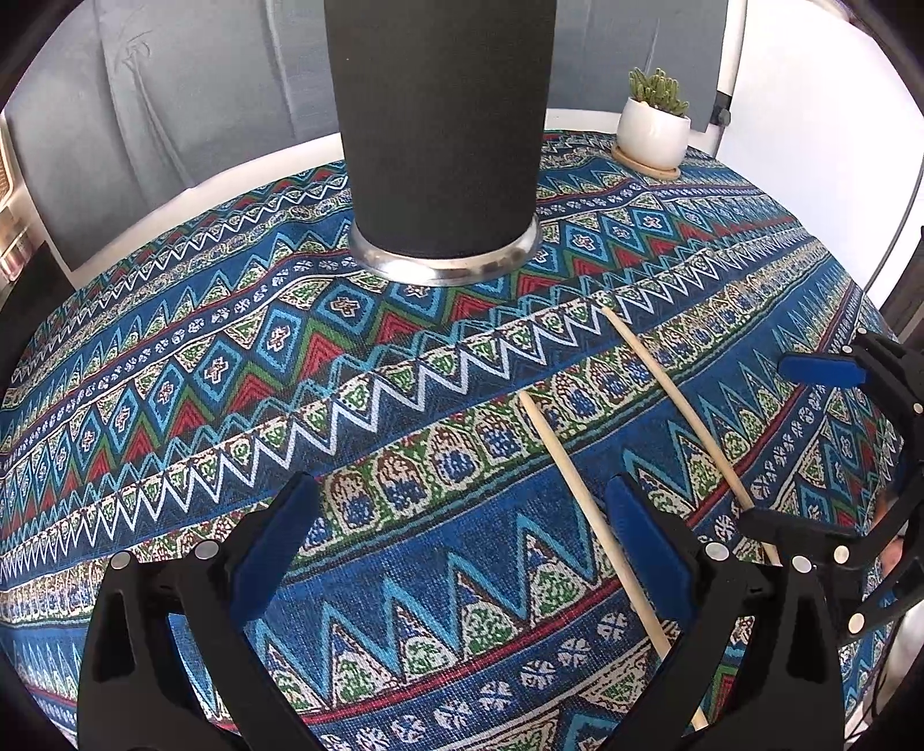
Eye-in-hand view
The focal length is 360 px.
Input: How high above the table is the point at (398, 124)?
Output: It's 78 millimeters up.
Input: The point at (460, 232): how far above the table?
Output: It's 23 millimeters up.
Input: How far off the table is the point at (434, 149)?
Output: Its height is 66 millimeters.
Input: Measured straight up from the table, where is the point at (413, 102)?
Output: It's 88 millimeters up.
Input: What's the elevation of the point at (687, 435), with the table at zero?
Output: It's 0 millimeters up.
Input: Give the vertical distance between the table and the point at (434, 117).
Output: Its height is 81 millimeters.
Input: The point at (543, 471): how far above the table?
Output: Its height is 0 millimeters.
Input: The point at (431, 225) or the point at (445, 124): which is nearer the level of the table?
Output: It's the point at (431, 225).
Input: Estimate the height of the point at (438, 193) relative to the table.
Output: It's 45 millimeters up.
